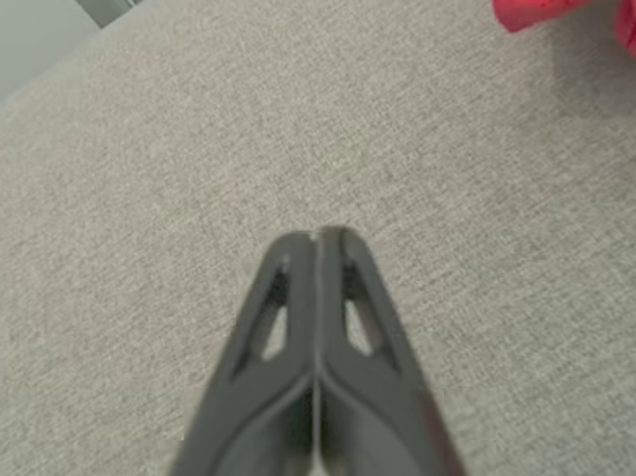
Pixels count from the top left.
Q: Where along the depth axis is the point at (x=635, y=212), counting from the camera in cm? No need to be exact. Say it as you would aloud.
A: Nineteen centimetres.
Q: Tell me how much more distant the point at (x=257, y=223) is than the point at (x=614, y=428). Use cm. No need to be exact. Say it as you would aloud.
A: Eight centimetres.
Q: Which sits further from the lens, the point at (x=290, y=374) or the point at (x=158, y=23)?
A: The point at (x=158, y=23).
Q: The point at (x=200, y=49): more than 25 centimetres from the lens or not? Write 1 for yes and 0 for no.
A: 1
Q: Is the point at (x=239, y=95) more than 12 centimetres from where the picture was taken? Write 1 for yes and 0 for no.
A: 1
